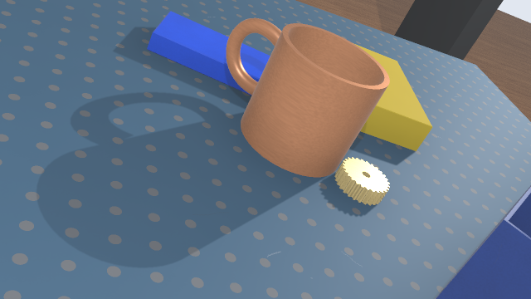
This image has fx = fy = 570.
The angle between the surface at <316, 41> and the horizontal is 90°.
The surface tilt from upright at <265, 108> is 0°.
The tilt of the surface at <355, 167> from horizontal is 0°.
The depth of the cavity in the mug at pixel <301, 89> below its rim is 7 cm.
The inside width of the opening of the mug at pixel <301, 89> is 7 cm.
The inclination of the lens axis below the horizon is 30°.
